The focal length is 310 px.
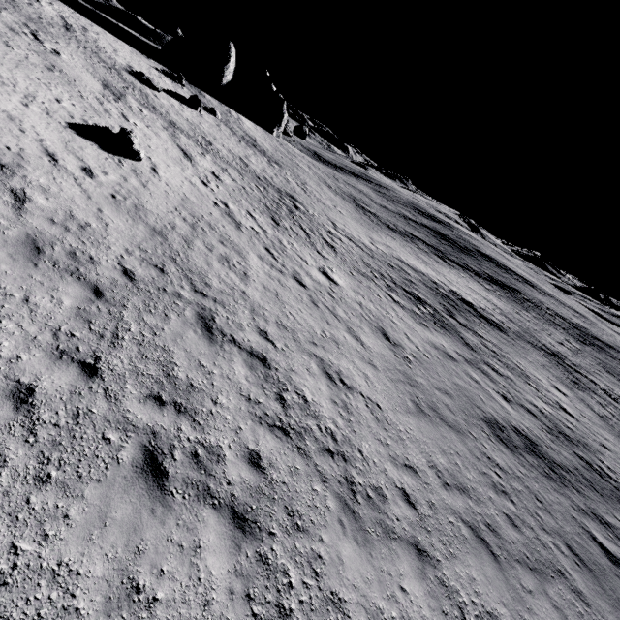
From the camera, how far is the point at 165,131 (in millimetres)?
19969

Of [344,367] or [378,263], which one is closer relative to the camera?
[344,367]

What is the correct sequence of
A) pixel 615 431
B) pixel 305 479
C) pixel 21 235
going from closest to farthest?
pixel 305 479
pixel 21 235
pixel 615 431

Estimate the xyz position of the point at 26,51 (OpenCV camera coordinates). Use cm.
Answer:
(-1391, -1267, 1522)

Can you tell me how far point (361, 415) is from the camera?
30.8 ft

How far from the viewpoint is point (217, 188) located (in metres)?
17.9

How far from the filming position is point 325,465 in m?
7.25

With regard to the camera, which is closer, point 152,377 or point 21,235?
point 152,377

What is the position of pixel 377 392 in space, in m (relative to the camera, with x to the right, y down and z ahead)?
(2.35, 2.89, 10.81)

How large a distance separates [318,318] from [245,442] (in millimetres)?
6801

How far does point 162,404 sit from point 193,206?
10514 millimetres

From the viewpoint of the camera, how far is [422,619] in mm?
5762

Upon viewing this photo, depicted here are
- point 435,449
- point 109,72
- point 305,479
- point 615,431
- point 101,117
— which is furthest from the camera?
point 109,72

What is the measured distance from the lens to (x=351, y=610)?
5250 millimetres

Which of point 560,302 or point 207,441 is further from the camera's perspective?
point 560,302

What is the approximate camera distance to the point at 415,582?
622 cm

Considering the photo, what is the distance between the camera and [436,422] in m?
11.3

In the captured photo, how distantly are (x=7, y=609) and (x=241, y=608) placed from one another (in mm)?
2797

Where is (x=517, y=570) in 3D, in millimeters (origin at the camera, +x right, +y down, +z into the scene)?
(5268, 6595, 7859)

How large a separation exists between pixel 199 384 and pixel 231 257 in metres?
6.70

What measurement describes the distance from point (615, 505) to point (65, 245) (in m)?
21.8

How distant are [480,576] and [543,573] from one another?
2.57m

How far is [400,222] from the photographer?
51844mm
